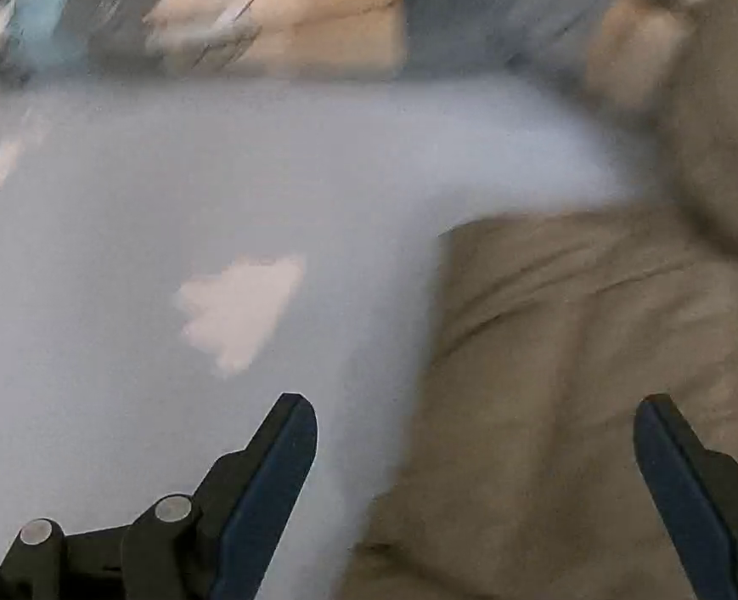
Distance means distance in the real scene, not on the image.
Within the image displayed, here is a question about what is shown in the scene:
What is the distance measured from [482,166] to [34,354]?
0.327m

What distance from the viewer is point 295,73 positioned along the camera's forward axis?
477mm

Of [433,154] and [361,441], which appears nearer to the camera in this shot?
[361,441]

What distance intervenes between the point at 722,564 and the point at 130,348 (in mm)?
279

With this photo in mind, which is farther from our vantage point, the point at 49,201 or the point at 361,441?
the point at 49,201

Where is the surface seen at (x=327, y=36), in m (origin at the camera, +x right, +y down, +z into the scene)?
(-0.048, -0.246, 0.450)

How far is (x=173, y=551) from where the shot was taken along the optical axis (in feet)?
0.225

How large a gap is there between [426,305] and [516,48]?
1.029 feet

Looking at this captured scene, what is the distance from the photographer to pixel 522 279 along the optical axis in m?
0.255

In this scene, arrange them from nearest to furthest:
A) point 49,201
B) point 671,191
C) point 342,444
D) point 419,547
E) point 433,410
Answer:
1. point 419,547
2. point 433,410
3. point 342,444
4. point 671,191
5. point 49,201

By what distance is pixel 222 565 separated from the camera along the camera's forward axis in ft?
0.230

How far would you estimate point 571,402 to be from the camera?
0.656ft

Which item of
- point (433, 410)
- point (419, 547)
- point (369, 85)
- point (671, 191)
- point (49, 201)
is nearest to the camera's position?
point (419, 547)

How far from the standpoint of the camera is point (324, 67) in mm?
475

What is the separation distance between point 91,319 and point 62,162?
0.702ft

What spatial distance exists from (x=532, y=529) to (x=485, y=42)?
42.4cm

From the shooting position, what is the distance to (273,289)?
291 millimetres

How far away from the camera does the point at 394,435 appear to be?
22.5cm

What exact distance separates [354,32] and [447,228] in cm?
24.7

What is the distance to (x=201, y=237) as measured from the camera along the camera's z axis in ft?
1.065

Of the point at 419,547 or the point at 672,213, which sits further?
the point at 672,213

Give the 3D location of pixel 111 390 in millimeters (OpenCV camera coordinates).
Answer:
(-138, 48, 250)

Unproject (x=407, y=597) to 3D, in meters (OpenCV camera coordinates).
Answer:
(0.008, 0.099, 0.154)
